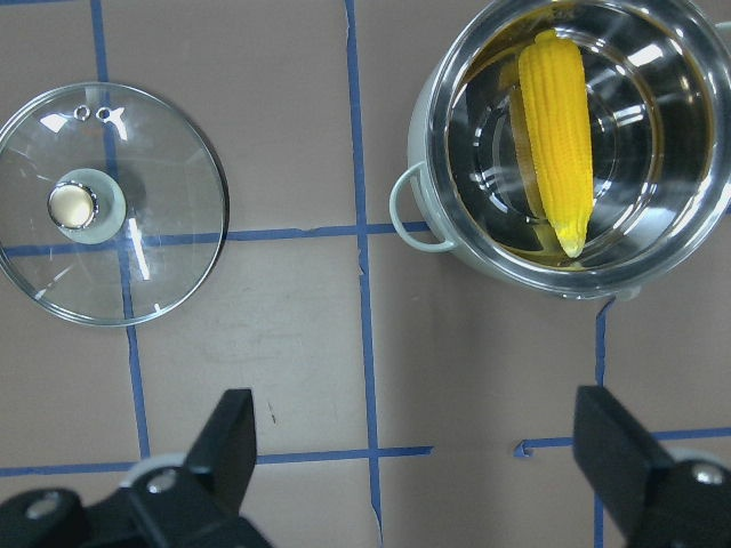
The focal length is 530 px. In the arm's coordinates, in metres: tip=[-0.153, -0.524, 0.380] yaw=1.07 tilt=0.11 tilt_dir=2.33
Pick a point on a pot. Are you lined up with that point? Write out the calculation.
Pot: pixel (440, 206)
Going straight down, the gripper lands at: (382, 273)
Gap right in the picture ~ 0.040 m
Gap up in the picture ~ 0.063 m
Picture right, in the arm's axes = (cos(yaw), sin(yaw)) = (cos(1.07), sin(1.07)) = (0.480, 0.877)
Picture up, in the arm's axes = (-sin(yaw), cos(yaw)) = (-0.877, 0.480)
Move = gap right * picture right + gap up * picture up = 0.040 * (0.480, 0.877) + 0.063 * (-0.877, 0.480) = (-0.036, 0.065) m
Target = tip + move = (-0.153, -0.524) + (-0.036, 0.065) = (-0.189, -0.459) m
Distance to move = sqrt((-0.036)**2 + 0.065**2) = 0.074 m
Lined up (within 0.02 m)? 0.074 >= 0.02, so no
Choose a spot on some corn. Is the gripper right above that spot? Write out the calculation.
Corn: pixel (556, 136)
Going straight down, the gripper lands at: (382, 273)
Gap right in the picture ~ 0.139 m
Gap up in the picture ~ 0.118 m
Picture right, in the arm's axes = (cos(yaw), sin(yaw)) = (cos(1.07), sin(1.07)) = (0.480, 0.877)
Picture up, in the arm's axes = (-sin(yaw), cos(yaw)) = (-0.877, 0.480)
Move = gap right * picture right + gap up * picture up = 0.139 * (0.480, 0.877) + 0.118 * (-0.877, 0.480) = (-0.037, 0.179) m
Target = tip + move = (-0.153, -0.524) + (-0.037, 0.179) = (-0.190, -0.345) m
Distance to move = sqrt((-0.037)**2 + 0.179**2) = 0.183 m
Lined up (within 0.02 m)? 0.183 >= 0.02, so no
